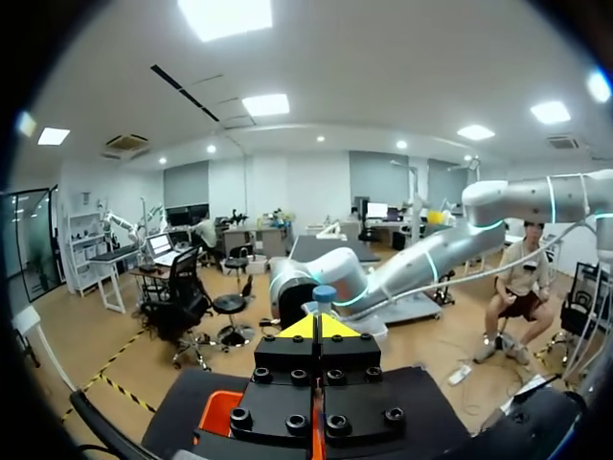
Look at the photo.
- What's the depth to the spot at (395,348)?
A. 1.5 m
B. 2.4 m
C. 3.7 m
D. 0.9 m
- A. 1.5 m
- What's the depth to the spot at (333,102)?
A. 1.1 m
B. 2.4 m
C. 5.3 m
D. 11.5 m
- B. 2.4 m
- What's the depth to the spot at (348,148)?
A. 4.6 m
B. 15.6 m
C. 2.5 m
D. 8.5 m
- A. 4.6 m
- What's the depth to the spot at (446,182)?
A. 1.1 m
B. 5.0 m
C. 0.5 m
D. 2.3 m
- B. 5.0 m
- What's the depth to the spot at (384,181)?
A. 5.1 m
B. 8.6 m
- A. 5.1 m
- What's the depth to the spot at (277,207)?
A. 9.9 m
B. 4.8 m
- B. 4.8 m
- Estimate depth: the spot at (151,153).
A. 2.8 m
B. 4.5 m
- A. 2.8 m
